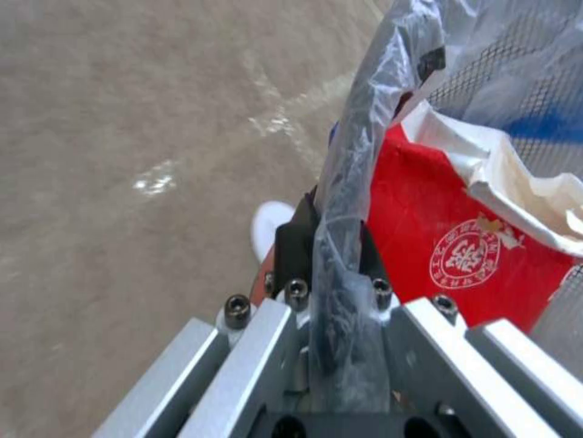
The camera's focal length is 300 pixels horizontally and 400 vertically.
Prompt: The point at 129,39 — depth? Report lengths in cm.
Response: 57.8 cm

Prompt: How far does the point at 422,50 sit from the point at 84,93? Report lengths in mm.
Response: 568 mm

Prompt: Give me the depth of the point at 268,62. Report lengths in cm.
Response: 69.6 cm

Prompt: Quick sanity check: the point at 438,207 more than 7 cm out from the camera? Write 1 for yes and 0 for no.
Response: 1

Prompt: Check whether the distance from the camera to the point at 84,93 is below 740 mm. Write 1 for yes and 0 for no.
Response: 1

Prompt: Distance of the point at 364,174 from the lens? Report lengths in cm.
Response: 10.0 cm

